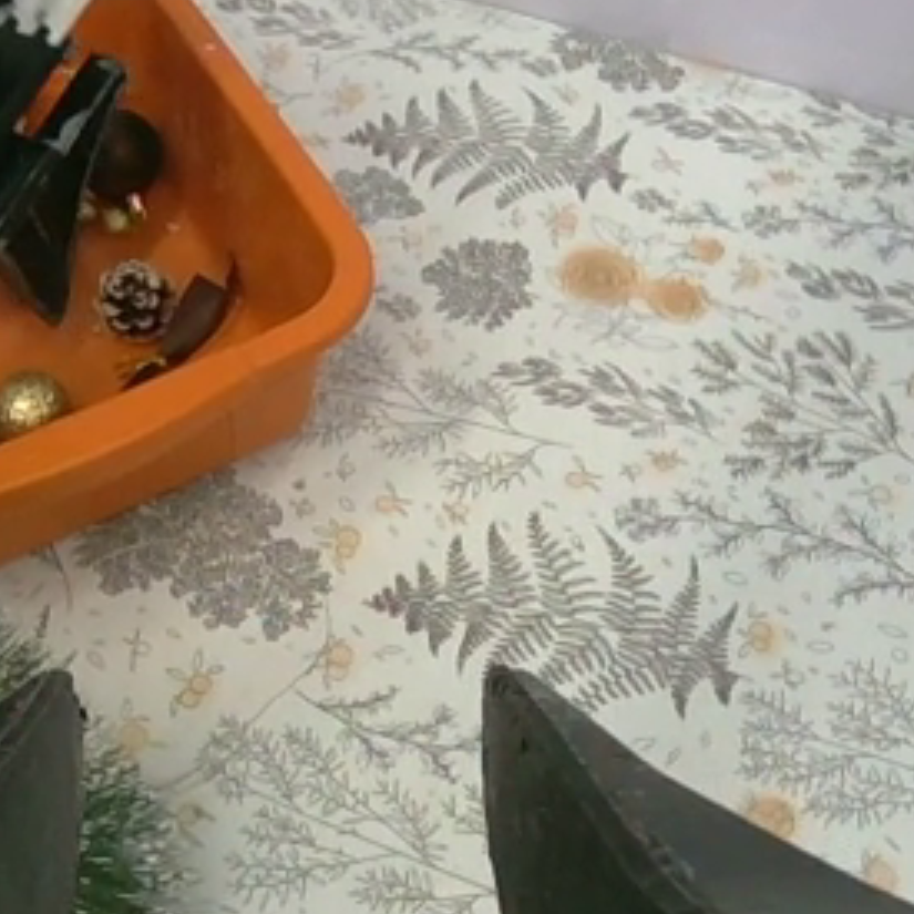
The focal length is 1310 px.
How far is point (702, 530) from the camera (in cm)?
58.0
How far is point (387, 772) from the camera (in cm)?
53.0
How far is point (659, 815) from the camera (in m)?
0.098
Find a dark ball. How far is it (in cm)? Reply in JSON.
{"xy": [131, 151], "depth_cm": 67.8}
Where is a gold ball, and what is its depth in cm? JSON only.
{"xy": [34, 390], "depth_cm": 60.1}
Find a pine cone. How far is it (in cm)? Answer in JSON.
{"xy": [131, 290], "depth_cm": 63.5}
